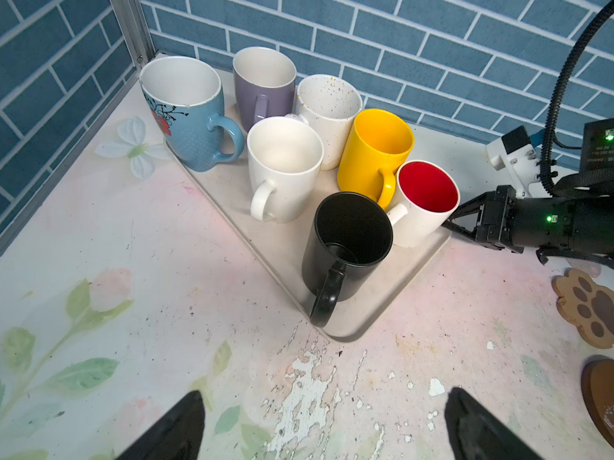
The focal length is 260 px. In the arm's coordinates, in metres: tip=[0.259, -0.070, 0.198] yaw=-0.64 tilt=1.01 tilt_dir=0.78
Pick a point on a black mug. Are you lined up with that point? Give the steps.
Black mug: at (362, 224)
Spot straight below the gripper: (279, 400)
Error right in the picture: about 0.077 m
Error up in the picture: about 0.168 m
Picture right, in the arm's axes = (cos(yaw), sin(yaw)) = (cos(-0.64), sin(-0.64)) = (0.802, -0.597)
Picture up, in the arm's axes = (-sin(yaw), cos(yaw)) = (0.597, 0.802)
Move = error right * picture right + error up * picture up = 0.077 * (0.802, -0.597) + 0.168 * (0.597, 0.802) = (0.162, 0.089) m
Goal = tip + move = (0.259, -0.070) + (0.162, 0.089) = (0.421, 0.019) m
Distance to move = sqrt(0.162^2 + 0.089^2) = 0.185 m
Lined up (within 0.02 m)? 0.185 >= 0.02, so no
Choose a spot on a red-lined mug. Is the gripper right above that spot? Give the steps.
Red-lined mug: at (411, 217)
Spot straight below the gripper: (279, 400)
Error right in the picture: about 0.143 m
Error up in the picture: about 0.186 m
Picture right, in the arm's axes = (cos(yaw), sin(yaw)) = (cos(-0.64), sin(-0.64)) = (0.802, -0.597)
Picture up, in the arm's axes = (-sin(yaw), cos(yaw)) = (0.597, 0.802)
Move = error right * picture right + error up * picture up = 0.143 * (0.802, -0.597) + 0.186 * (0.597, 0.802) = (0.226, 0.064) m
Goal = tip + move = (0.259, -0.070) + (0.226, 0.064) = (0.485, -0.006) m
Distance to move = sqrt(0.226^2 + 0.064^2) = 0.235 m
Lined up (within 0.02 m)? 0.235 >= 0.02, so no
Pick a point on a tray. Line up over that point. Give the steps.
Tray: at (276, 242)
Spot straight below the gripper: (279, 400)
Error right in the picture: about -0.020 m
Error up in the picture: about 0.169 m
Picture right, in the arm's axes = (cos(yaw), sin(yaw)) = (cos(-0.64), sin(-0.64)) = (0.802, -0.597)
Picture up, in the arm's axes = (-sin(yaw), cos(yaw)) = (0.597, 0.802)
Move = error right * picture right + error up * picture up = -0.020 * (0.802, -0.597) + 0.169 * (0.597, 0.802) = (0.085, 0.147) m
Goal = tip + move = (0.259, -0.070) + (0.085, 0.147) = (0.344, 0.077) m
Distance to move = sqrt(0.085^2 + 0.147^2) = 0.170 m
Already lined up (within 0.02 m)? 0.170 >= 0.02, so no
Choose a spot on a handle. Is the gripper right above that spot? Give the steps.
Handle: at (265, 189)
Spot straight below the gripper: (279, 400)
Error right in the picture: about -0.038 m
Error up in the picture: about 0.173 m
Picture right, in the arm's axes = (cos(yaw), sin(yaw)) = (cos(-0.64), sin(-0.64)) = (0.802, -0.597)
Picture up, in the arm's axes = (-sin(yaw), cos(yaw)) = (0.597, 0.802)
Move = error right * picture right + error up * picture up = -0.038 * (0.802, -0.597) + 0.173 * (0.597, 0.802) = (0.073, 0.161) m
Goal = tip + move = (0.259, -0.070) + (0.073, 0.161) = (0.332, 0.091) m
Distance to move = sqrt(0.073^2 + 0.161^2) = 0.177 m
Lined up (within 0.02 m)? 0.177 >= 0.02, so no
